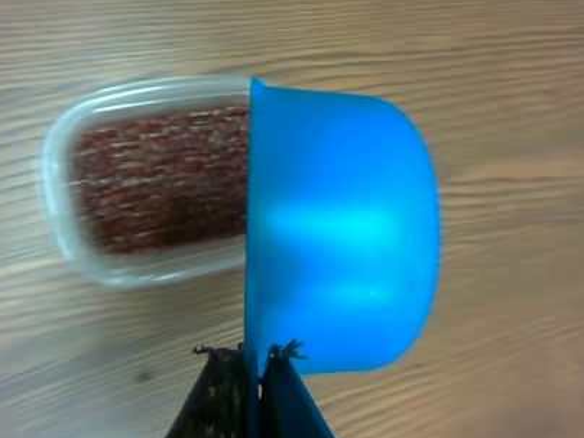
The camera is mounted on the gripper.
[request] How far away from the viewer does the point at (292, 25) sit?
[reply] 37.5 centimetres
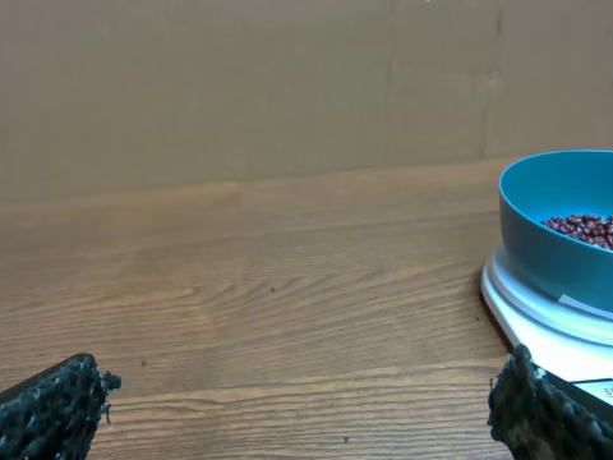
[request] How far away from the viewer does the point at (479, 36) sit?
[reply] 54.4 centimetres
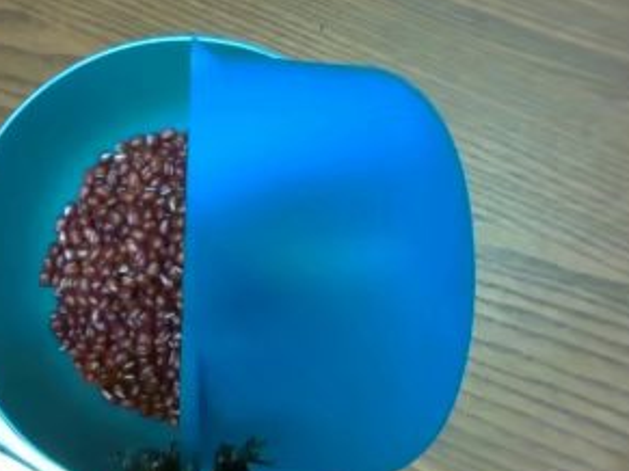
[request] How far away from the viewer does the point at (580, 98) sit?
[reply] 36.3 centimetres
